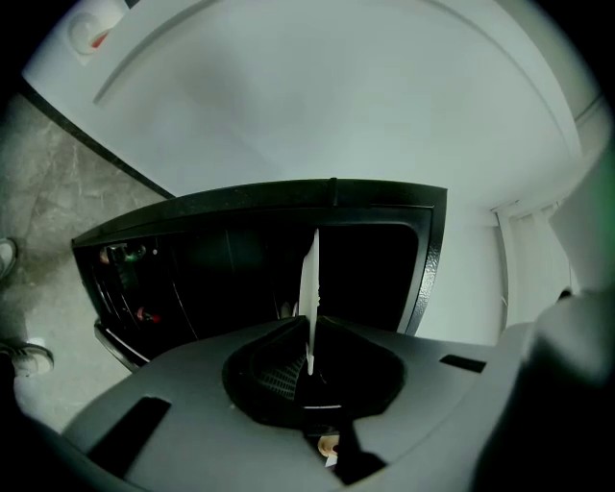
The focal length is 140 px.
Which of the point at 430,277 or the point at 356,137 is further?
the point at 356,137

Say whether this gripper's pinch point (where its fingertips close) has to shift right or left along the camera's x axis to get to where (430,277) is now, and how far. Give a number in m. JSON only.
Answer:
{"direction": "right", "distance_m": 0.116}

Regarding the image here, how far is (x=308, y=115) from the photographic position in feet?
1.15

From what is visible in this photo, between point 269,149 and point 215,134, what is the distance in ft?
0.61

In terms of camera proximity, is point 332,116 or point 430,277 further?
point 332,116

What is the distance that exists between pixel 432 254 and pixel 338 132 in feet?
1.47

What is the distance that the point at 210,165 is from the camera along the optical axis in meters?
0.40

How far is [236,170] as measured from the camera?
1.361 feet

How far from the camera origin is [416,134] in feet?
1.20

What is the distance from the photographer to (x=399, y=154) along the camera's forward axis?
0.41 m

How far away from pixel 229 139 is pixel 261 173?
15.7 centimetres

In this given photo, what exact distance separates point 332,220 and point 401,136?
20.60 inches

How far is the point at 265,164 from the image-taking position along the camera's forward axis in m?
0.42

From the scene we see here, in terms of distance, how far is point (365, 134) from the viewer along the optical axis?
38.1 cm

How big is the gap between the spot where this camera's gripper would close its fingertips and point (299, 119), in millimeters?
502

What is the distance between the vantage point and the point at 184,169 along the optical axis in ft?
1.26

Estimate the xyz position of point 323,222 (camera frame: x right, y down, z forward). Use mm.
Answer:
(12, -19, 120)

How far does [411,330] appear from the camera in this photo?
14.8 centimetres

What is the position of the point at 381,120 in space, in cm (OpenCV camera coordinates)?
(23.0, -40.3, 35.5)

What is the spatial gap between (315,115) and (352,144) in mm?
144

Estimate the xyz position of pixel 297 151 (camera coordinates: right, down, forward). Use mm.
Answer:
(-38, -293, 405)

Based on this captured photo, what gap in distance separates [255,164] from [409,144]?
53.5cm

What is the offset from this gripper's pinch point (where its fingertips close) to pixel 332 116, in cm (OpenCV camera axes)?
(6.1, -44.8, 24.7)
